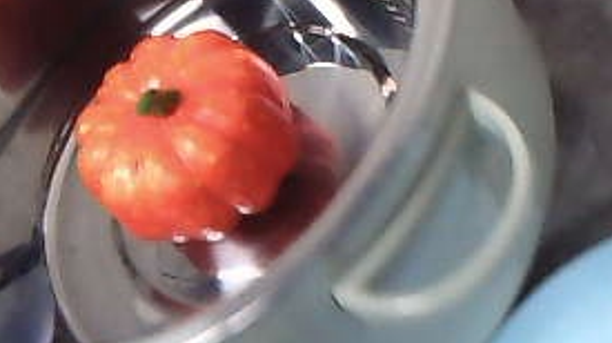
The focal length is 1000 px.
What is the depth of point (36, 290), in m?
0.12
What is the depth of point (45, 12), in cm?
40.8
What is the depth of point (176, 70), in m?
0.37
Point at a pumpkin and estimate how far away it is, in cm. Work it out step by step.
Location: (185, 136)
Edge pixels: (113, 215), (264, 63)
Size in the image = √((264 − 113)² + (215 − 63)²) = 214 px
Real size ≈ 7.6 cm
Depth = focal length × real size ÷ size in the image = 1000 × 7.6 ÷ 214 = 35.5 cm
